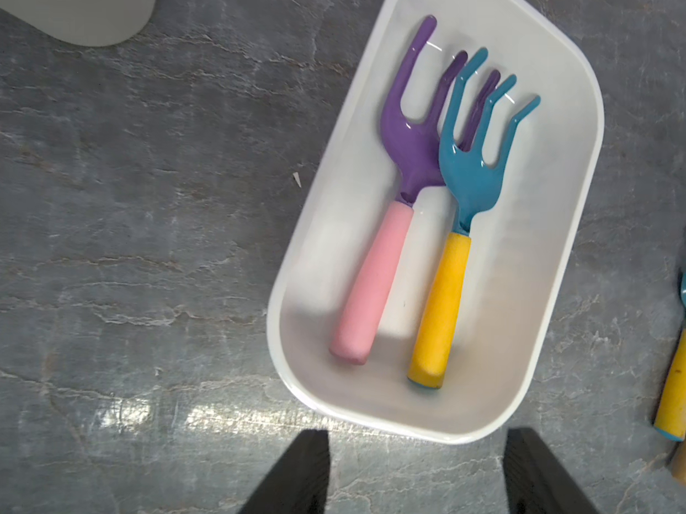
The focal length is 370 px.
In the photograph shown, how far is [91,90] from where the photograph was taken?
0.735 feet

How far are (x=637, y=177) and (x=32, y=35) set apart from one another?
0.45 metres

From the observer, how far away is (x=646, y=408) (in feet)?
1.08

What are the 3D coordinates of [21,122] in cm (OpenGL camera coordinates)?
(-16.0, 6.6, -22.0)

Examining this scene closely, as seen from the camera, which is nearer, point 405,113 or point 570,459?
point 405,113

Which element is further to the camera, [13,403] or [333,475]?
[333,475]

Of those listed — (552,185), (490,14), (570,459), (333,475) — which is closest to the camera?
(490,14)

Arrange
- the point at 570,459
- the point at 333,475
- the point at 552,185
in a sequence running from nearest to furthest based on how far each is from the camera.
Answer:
1. the point at 552,185
2. the point at 333,475
3. the point at 570,459

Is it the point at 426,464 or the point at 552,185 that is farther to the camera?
the point at 426,464

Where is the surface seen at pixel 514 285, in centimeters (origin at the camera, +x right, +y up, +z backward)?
(12.3, -1.9, -24.9)

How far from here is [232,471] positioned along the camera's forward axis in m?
0.25

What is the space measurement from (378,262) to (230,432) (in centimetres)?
13.3

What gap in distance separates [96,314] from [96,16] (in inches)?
5.54

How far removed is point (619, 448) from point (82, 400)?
1.391 feet

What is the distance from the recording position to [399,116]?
246mm

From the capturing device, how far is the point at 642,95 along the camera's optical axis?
0.30 meters

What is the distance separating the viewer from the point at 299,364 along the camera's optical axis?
0.656 feet

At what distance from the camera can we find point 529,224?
24.9 cm

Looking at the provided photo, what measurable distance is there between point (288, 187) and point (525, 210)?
0.17 metres

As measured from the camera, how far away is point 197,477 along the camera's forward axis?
9.82 inches

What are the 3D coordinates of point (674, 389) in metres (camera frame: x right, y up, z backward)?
(0.321, -0.121, -0.314)

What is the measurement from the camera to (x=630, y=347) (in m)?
0.32

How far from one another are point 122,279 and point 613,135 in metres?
0.39
